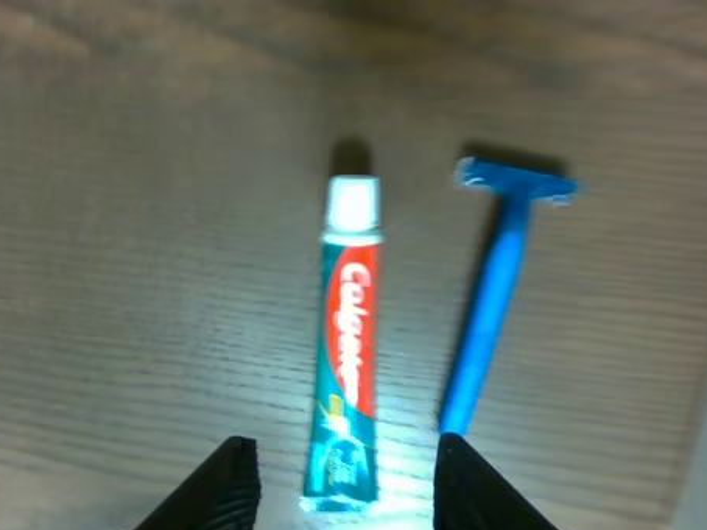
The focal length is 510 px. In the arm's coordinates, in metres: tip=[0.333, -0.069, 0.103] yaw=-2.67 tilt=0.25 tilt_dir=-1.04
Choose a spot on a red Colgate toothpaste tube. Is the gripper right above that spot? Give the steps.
Red Colgate toothpaste tube: at (340, 476)
Going straight down, the gripper lands at: (335, 319)
Error right in the picture ≈ 0.002 m
Error up in the picture ≈ -0.072 m
Picture right, in the arm's axes = (cos(yaw), sin(yaw)) = (cos(-2.67), sin(-2.67)) = (-0.891, -0.454)
Picture up, in the arm's axes = (-sin(yaw), cos(yaw)) = (0.454, -0.891)
Move = error right * picture right + error up * picture up = 0.002 * (-0.891, -0.454) + (-0.072) * (0.454, -0.891) = (-0.034, 0.063) m
New position = tip + move = (0.333, -0.069) + (-0.034, 0.063) = (0.299, -0.006) m
Distance to move = sqrt((-0.034)^2 + 0.063^2) = 0.072 m
Lined up (within 0.02 m)? 0.072 >= 0.02, so no
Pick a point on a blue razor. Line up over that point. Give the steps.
Blue razor: at (524, 186)
Going straight down, the gripper lands at: (335, 319)
Error right in the picture ≈ 0.067 m
Error up in the picture ≈ 0.049 m
Picture right, in the arm's axes = (cos(yaw), sin(yaw)) = (cos(-2.67), sin(-2.67)) = (-0.891, -0.454)
Picture up, in the arm's axes = (-sin(yaw), cos(yaw)) = (0.454, -0.891)
Move = error right * picture right + error up * picture up = 0.067 * (-0.891, -0.454) + 0.049 * (0.454, -0.891) = (-0.037, -0.074) m
New position = tip + move = (0.333, -0.069) + (-0.037, -0.074) = (0.296, -0.143) m
Distance to move = sqrt((-0.037)^2 + (-0.074)^2) = 0.083 m
Lined up to begin with (within 0.02 m)? 0.083 >= 0.02, so no
